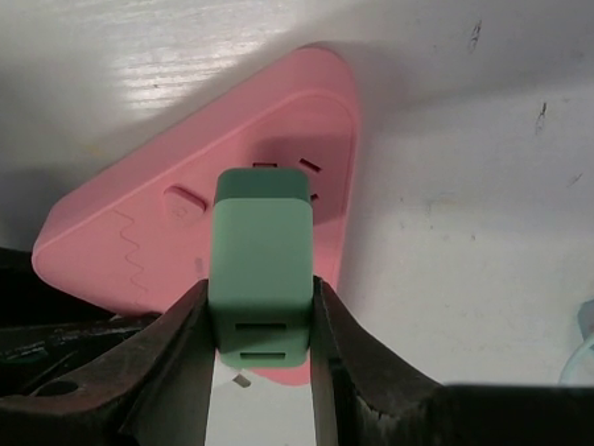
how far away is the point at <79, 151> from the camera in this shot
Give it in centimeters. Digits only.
20.4

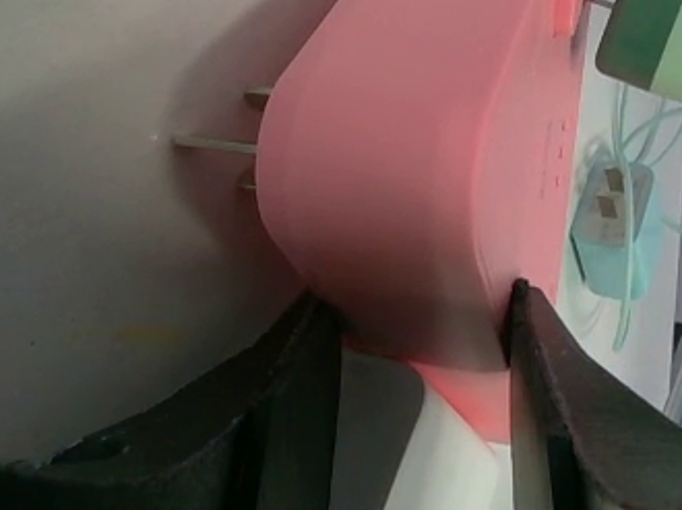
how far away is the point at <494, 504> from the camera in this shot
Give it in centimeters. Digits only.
28.9

